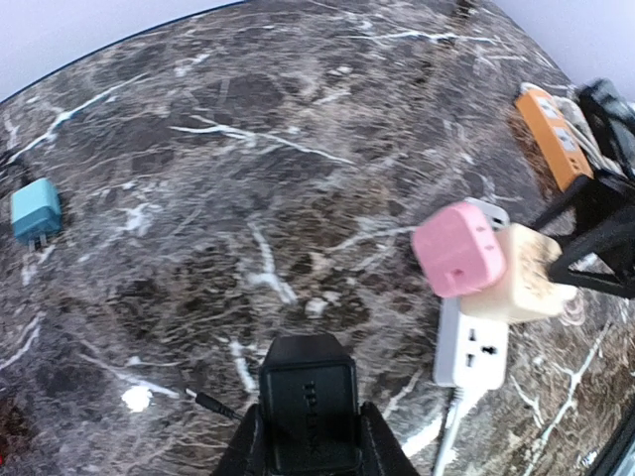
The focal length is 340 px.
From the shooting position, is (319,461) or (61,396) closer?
(319,461)

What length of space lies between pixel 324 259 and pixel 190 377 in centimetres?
13.6

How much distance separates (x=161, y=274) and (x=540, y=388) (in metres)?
0.354

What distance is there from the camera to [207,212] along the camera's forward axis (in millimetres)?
265

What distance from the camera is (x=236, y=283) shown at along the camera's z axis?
250 millimetres

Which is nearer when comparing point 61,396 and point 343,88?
point 61,396

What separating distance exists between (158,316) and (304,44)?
1.062ft

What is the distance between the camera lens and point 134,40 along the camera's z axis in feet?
1.055

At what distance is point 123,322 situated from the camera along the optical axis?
0.226 m

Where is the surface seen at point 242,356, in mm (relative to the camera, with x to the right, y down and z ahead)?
(-48, 84, 232)

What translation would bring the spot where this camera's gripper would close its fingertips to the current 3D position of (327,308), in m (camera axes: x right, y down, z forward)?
(0.012, -0.002, 0.161)

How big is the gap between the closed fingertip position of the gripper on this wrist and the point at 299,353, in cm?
2.2

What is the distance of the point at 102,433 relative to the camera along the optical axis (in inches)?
7.65

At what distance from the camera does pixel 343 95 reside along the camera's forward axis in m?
0.328

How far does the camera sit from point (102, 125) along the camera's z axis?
0.911 feet

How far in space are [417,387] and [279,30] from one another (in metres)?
0.400

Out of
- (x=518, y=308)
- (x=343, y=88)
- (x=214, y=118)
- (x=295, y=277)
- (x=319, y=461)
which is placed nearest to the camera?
(x=319, y=461)

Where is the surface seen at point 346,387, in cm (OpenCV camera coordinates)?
(1.0, 3.8, 8.3)

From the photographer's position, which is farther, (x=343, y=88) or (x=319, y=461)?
(x=343, y=88)

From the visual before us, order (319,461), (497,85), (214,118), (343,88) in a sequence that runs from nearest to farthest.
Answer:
(319,461)
(214,118)
(343,88)
(497,85)

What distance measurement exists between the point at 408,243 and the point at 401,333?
0.251 ft

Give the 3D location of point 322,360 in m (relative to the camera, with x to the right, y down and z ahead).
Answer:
(0.004, 0.031, 0.084)

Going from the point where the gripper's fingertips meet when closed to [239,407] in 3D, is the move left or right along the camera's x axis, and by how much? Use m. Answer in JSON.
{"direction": "left", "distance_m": 0.052}

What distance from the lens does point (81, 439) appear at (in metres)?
0.189

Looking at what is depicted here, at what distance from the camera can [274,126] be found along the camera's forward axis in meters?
0.302

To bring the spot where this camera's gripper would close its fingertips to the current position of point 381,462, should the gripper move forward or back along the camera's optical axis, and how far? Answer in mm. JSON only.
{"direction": "back", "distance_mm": 29}

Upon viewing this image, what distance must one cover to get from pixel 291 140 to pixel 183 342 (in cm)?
19.4
